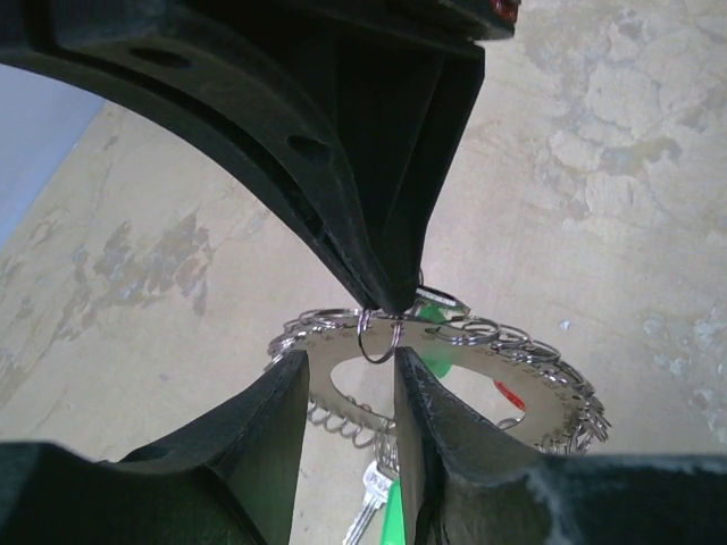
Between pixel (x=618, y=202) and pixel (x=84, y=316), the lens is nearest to pixel (x=618, y=202).
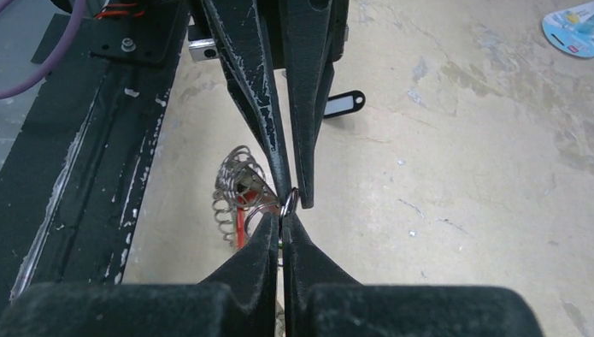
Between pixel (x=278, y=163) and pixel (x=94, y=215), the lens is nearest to pixel (x=278, y=163).
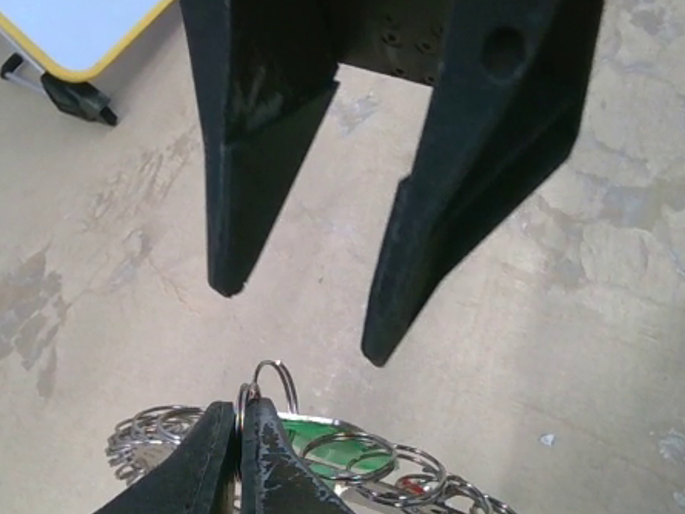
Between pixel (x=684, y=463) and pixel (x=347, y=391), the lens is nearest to pixel (x=684, y=463).
